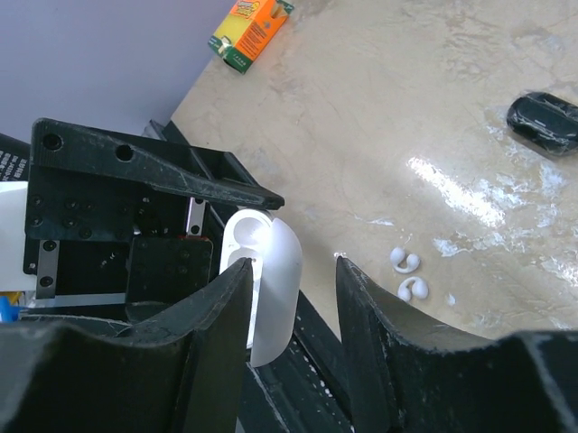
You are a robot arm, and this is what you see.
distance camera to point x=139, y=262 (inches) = 8
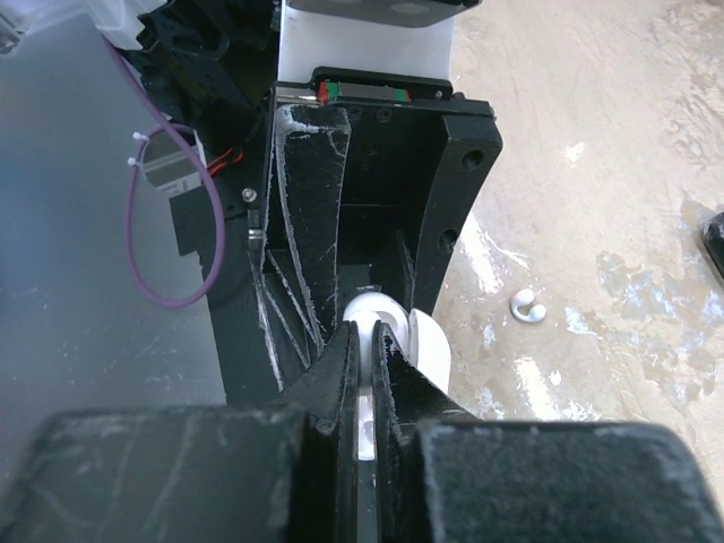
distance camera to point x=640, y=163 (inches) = 15
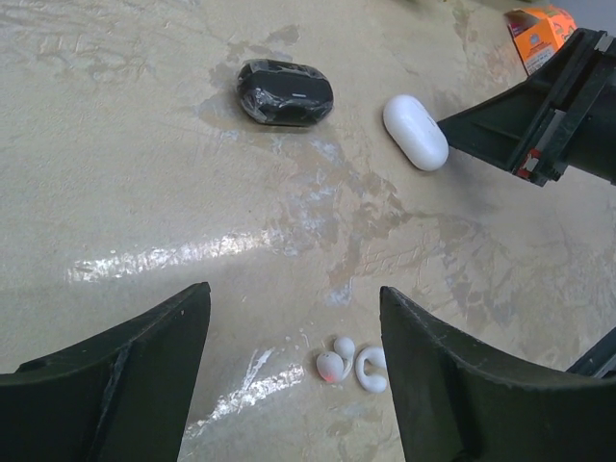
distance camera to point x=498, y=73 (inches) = 17
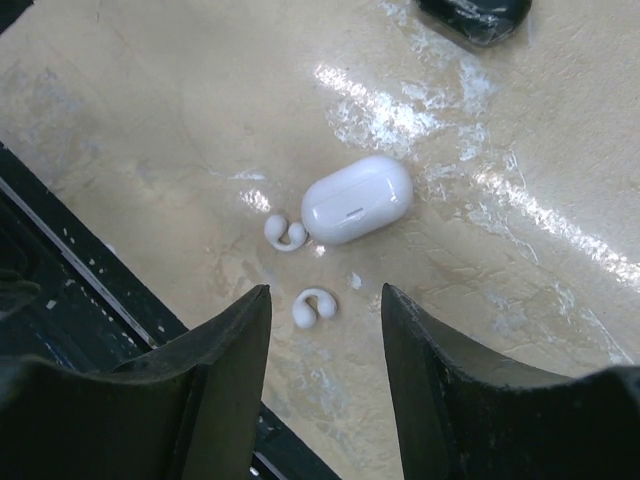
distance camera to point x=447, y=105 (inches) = 9
